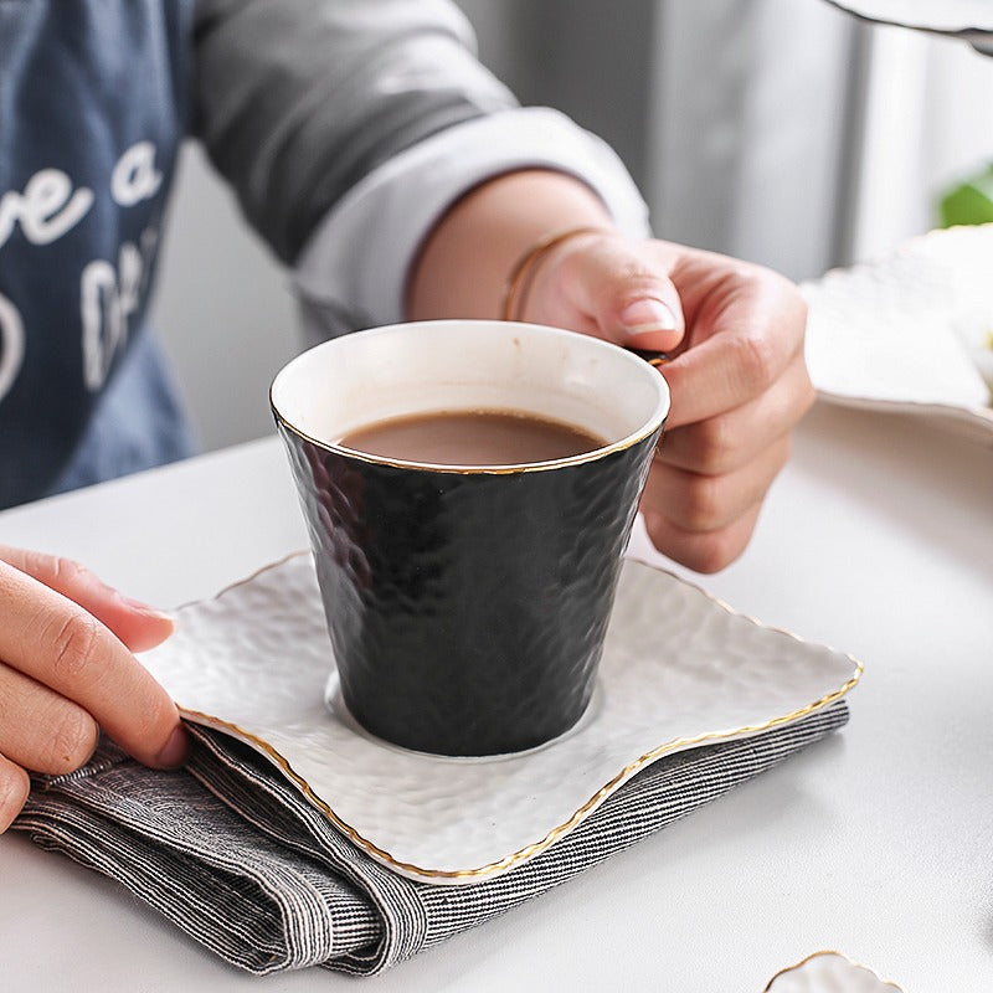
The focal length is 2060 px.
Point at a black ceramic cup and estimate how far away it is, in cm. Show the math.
Location: (464, 536)
Opposite edges: (464, 752), (472, 320)
Size in pixels = √((472 − 464)² + (752 − 320)²) = 432 px
Physical size ≈ 9.3 cm
Distance = focal length × physical size ÷ size in pixels = 2060 × 9.3 ÷ 432 = 44.3 cm
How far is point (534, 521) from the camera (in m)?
0.43
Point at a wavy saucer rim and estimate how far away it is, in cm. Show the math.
Location: (566, 823)
Opposite edges: (189, 719), (859, 679)
Size in pixels = √((859 − 189)² + (719 − 679)²) = 671 px
Physical size ≈ 13.6 cm
Distance = focal length × physical size ÷ size in pixels = 2060 × 13.6 ÷ 671 = 41.8 cm
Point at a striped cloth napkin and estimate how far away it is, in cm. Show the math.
Location: (312, 869)
Opposite edges: (14, 826), (845, 720)
Size in pixels = √((845 − 14)² + (826 − 720)²) = 838 px
Physical size ≈ 17.2 cm
Distance = focal length × physical size ÷ size in pixels = 2060 × 17.2 ÷ 838 = 42.3 cm
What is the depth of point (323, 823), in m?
0.42
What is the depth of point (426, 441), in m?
0.47
